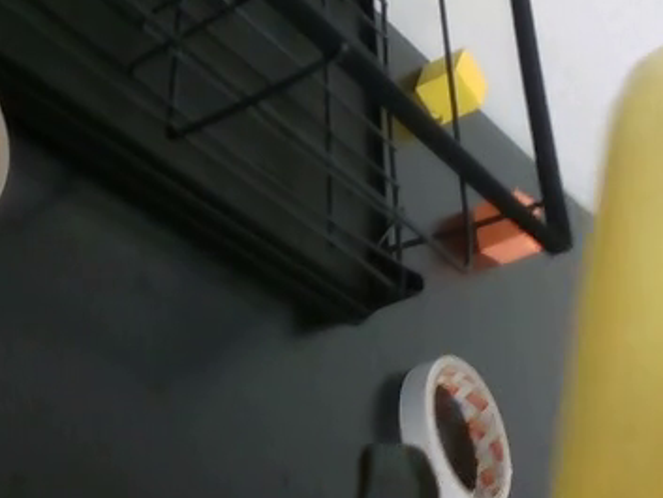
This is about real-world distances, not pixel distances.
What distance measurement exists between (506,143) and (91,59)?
502 millimetres

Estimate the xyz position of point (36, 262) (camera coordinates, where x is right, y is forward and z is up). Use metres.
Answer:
(-0.117, 0.447, -0.005)

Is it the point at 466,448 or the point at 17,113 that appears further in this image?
the point at 466,448

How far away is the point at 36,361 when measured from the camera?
0.43m

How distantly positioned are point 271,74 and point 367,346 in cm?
16.0

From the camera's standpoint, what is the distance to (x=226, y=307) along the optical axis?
539 mm

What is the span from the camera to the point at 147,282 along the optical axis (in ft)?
1.63

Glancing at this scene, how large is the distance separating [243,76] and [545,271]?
38.9cm

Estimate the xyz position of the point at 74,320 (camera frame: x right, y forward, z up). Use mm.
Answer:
(-103, 452, -29)

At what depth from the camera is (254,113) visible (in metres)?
0.59

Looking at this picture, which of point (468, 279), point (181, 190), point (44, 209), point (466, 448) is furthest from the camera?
point (468, 279)

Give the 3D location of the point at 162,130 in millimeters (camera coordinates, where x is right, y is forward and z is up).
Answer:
(-77, 516, 54)

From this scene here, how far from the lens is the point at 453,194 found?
80.5cm

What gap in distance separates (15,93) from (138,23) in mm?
83

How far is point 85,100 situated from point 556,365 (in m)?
0.48

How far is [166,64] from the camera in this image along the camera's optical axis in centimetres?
54.1

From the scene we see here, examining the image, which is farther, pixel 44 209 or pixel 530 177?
pixel 530 177

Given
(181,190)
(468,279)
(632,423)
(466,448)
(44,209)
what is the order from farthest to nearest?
(468,279) > (466,448) > (181,190) > (44,209) > (632,423)

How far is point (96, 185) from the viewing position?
0.49 metres

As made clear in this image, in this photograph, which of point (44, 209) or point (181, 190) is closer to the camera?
point (44, 209)

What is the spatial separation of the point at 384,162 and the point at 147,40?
0.20 metres

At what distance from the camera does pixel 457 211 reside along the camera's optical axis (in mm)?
801

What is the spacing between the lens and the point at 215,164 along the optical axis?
0.54m
